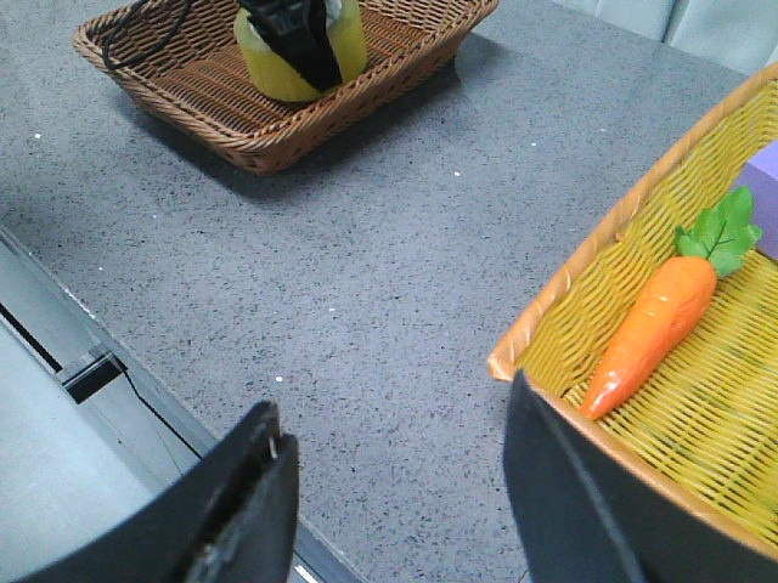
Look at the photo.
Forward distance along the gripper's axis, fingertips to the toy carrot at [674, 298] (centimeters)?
The fingertips would draw even with the toy carrot at [674, 298] after a forward move of 24.8 cm.
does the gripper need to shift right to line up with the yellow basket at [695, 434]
Yes
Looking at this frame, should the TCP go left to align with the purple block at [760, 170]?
No
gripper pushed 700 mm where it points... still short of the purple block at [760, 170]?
No
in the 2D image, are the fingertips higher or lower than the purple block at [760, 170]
In the 2D image, the fingertips appear lower than the purple block at [760, 170].
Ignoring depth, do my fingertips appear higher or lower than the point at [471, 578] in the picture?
In the picture, the fingertips appear higher than the point at [471, 578].
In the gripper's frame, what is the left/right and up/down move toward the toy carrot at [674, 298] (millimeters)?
In the gripper's frame, pointing the fingers straight at the toy carrot at [674, 298] calls for a shift of 174 mm right and 72 mm down.
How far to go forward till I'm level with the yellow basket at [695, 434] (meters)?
Along the tool axis, the yellow basket at [695, 434] sits beyond the tool tip by 0.200 m.
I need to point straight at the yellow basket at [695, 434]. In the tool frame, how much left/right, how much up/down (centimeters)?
The in-plane displacement from the gripper axis to the yellow basket at [695, 434] amounts to 17.6 cm right and 13.7 cm down.
